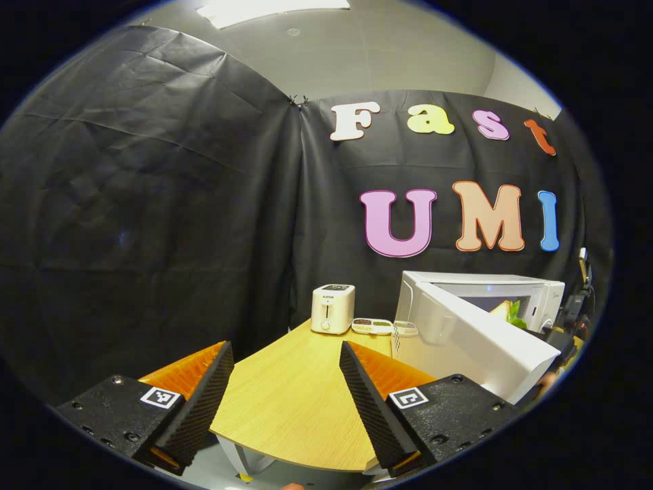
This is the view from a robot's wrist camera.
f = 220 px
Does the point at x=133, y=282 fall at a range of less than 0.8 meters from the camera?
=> Yes.
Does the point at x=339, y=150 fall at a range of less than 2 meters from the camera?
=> Yes.
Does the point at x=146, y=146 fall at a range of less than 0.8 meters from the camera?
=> Yes.
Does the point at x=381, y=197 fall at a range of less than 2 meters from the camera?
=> Yes.
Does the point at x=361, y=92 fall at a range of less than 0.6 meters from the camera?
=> No.
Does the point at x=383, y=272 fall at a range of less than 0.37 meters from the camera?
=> No.
